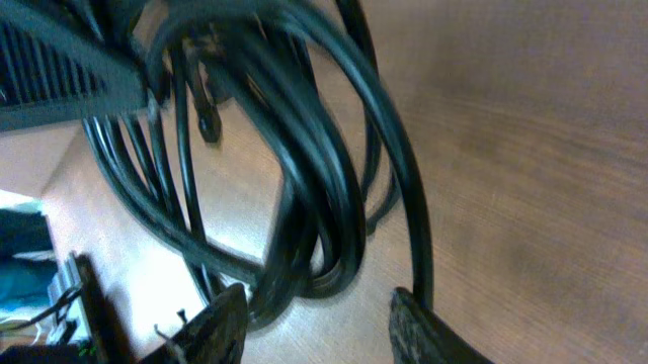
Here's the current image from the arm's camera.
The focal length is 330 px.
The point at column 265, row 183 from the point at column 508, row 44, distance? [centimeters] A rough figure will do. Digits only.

22

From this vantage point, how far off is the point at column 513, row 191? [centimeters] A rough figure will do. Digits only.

19

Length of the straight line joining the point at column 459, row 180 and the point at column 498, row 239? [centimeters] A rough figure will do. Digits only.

4

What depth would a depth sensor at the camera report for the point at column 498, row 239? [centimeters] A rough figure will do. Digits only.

18

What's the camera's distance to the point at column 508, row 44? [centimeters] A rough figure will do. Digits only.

22

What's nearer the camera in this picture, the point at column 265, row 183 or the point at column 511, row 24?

point at column 511, row 24

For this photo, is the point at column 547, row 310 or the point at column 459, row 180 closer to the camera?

point at column 547, row 310

